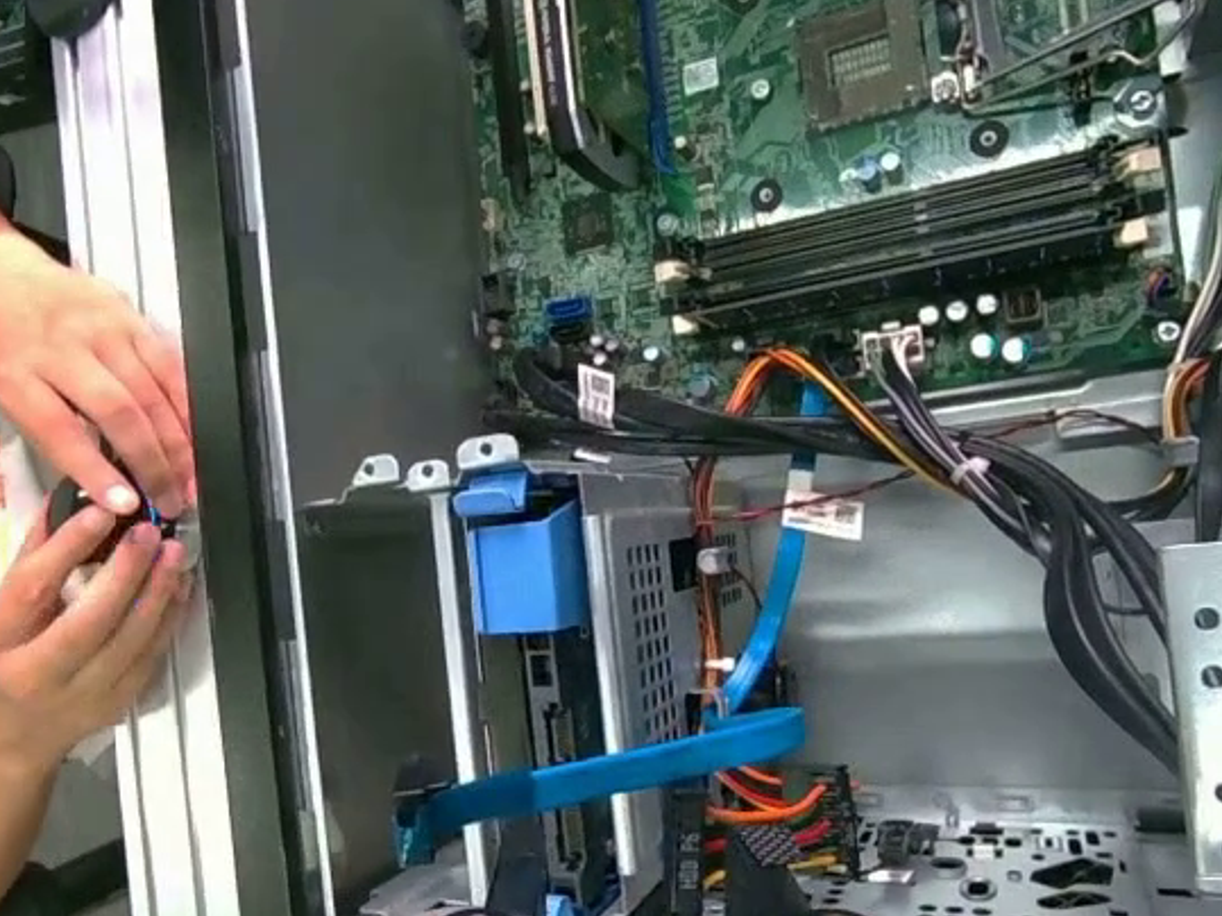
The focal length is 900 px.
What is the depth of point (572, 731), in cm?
22.0
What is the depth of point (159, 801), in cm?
50.5
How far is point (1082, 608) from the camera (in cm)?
20.3
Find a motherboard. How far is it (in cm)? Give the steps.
Pixel: (821, 157)
Opposite edges: (481, 184), (1166, 184)
Size in pixels = 1166 - 481 = 685 px
Physical size ~ 24.7 cm
Depth = focal length * physical size / size in pixels = 900 * 24.7 / 685 = 32.5 cm
